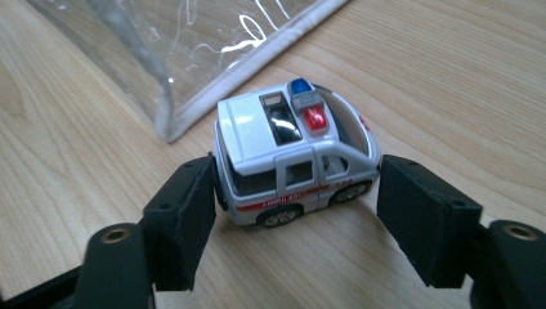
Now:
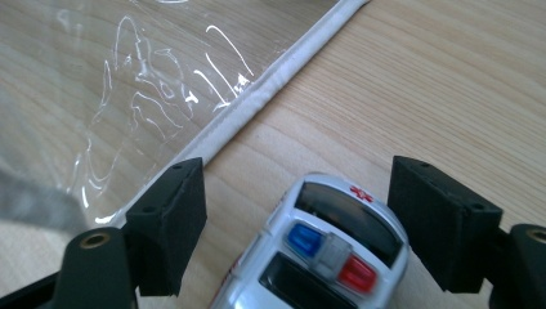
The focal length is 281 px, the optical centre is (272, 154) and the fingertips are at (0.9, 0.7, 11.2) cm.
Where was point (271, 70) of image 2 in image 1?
[302, 14]
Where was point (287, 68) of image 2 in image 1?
[316, 15]
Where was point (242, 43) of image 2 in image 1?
out of view
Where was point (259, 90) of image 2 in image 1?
[294, 28]
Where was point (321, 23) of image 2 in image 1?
out of view
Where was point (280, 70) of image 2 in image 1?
[310, 15]
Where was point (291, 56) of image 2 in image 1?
[320, 5]
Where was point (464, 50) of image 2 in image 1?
[471, 4]
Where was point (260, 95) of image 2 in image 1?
[295, 31]
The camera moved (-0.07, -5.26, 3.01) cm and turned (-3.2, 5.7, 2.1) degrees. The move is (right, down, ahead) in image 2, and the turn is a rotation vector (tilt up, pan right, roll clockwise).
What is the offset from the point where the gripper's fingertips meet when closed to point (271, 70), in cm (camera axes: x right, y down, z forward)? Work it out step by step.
Same point in image 1: (302, 14)
Lens distortion: small
With the camera's turn undone = (302, 14) rotated by (3.2, -5.7, -2.1) degrees = (269, -6)
Parallax in y = -6 − 70 = -76 px
Pixels from centre = -6 − 154 = -160 px
Depth = (focal length × move down − pixels from centre × move ahead) / parallax = (281 × (-5.26) − (-160) × 3.01) / (-76) = (-1478.06 − (-481.6)) / (-76) = -996.46 / (-76) = 13.1 cm
Right of the camera = (x − centre x) × depth / focal length = (271 − 272) × 13.1 / 281 = 0.0 cm
Down from the camera = (y − centre y) × depth / focal length = (70 − 154) × 13.1 / 281 = -3.9 cm
From the fingertips = (right, down, depth) − fingertips = (0.0, -3.9, 13.1) − (0.9, 0.7, 11.2) = (-0.9, -4.6, 1.9) cm
Would closing now pinch that exact spot? no
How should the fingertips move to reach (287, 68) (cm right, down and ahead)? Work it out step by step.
Same point in image 1: (316, 15)
Lens distortion: small
With the camera's turn undone = (316, 15) rotated by (3.2, -5.7, -2.1) degrees = (283, -5)
Parallax in y = -5 − 68 = -73 px
Pixels from centre = -5 − 154 = -159 px
Depth = (focal length × move down − pixels from centre × move ahead) / parallax = (281 × (-5.26) − (-159) × 3.01) / (-73) = (-1478.06 − (-478.59)) / (-73) = -999.47 / (-73) = 13.7 cm
Right of the camera = (x − centre x) × depth / focal length = (287 − 272) × 13.7 / 281 = 0.7 cm
Down from the camera = (y − centre y) × depth / focal length = (68 − 154) × 13.7 / 281 = -4.2 cm
From the fingertips = (right, down, depth) − fingertips = (0.7, -4.2, 13.7) − (0.9, 0.7, 11.2) = (-0.2, -4.9, 2.5) cm
Would closing now pinch that exact spot? no
